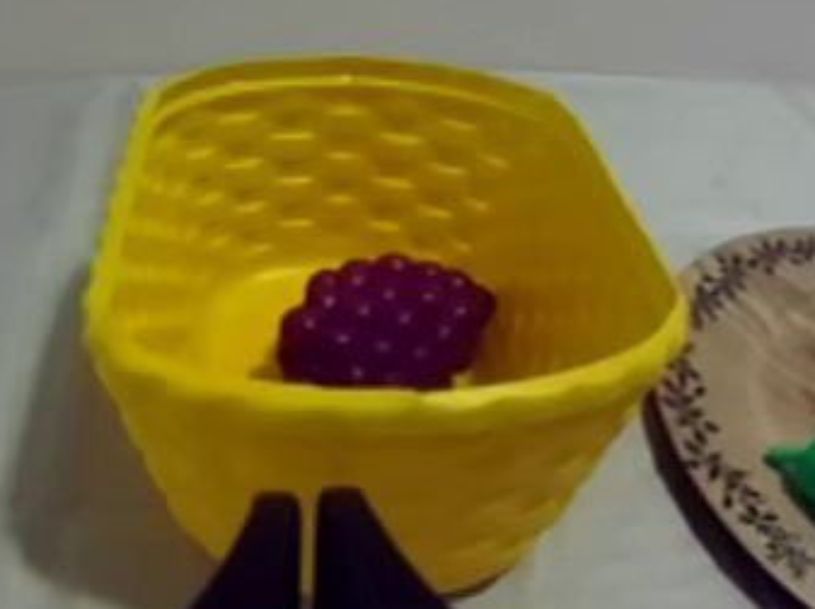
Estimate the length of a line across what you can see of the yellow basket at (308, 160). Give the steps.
Actual span ≈ 17.7 cm
Edges: (96, 273), (664, 364)
Apparent span = sqrt((664 - 96)^2 + (364 - 273)^2) = 575 px
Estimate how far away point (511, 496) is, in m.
0.276
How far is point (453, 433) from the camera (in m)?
0.249
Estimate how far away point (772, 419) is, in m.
0.395
